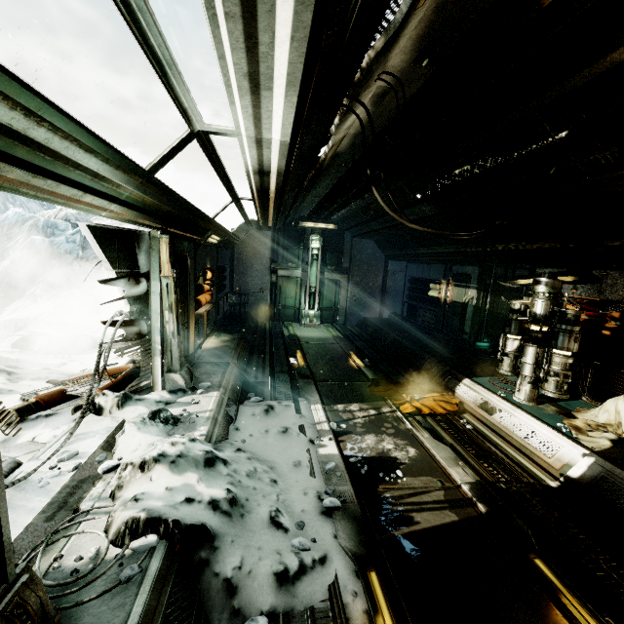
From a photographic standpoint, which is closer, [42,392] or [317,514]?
[317,514]

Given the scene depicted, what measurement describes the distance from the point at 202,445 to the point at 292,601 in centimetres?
179

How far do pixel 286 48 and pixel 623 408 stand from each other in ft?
22.4

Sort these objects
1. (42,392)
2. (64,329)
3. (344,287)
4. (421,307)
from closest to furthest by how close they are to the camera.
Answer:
(42,392), (64,329), (421,307), (344,287)

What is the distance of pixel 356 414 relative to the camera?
19.7ft

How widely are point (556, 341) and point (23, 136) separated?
6.94m

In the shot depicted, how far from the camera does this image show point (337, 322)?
48.4 ft

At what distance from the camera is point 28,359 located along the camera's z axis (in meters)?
7.38

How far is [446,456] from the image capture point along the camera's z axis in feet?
15.7

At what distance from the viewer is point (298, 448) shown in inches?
187

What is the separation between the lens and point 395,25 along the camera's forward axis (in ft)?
7.37

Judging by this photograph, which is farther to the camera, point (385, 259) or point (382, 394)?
point (385, 259)

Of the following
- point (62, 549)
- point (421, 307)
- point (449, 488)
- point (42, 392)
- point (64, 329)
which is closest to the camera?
point (62, 549)

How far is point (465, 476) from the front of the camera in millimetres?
4352

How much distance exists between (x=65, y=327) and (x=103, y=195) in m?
9.62

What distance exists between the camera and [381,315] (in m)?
15.0

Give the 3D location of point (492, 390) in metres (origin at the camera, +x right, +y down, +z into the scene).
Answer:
(3.79, 1.65, 6.54)

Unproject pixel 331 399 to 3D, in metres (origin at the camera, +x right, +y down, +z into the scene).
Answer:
(0.40, 1.85, 6.62)

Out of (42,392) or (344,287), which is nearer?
(42,392)

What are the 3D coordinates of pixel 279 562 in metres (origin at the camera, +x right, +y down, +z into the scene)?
(-0.29, 2.23, 2.78)

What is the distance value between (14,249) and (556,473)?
2235cm

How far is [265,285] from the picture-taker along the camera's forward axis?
46.0 feet

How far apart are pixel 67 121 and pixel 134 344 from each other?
153 inches
